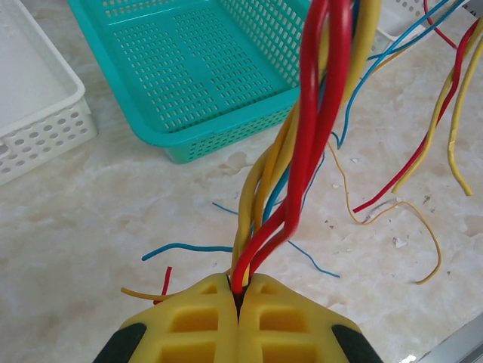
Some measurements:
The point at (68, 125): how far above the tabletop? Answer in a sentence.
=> Its height is 1.7 inches.
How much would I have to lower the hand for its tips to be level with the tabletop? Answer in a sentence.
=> I'd estimate 8.7 inches.
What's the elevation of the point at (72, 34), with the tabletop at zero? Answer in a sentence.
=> Its height is 0.0 inches.
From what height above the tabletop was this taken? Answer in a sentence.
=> It's 12.6 inches up.
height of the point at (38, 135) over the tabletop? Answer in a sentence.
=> Its height is 2.0 inches.
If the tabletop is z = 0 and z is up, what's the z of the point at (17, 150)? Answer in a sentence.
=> Its height is 1.8 inches.
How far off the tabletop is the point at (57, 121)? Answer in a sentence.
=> It's 2.3 inches up.
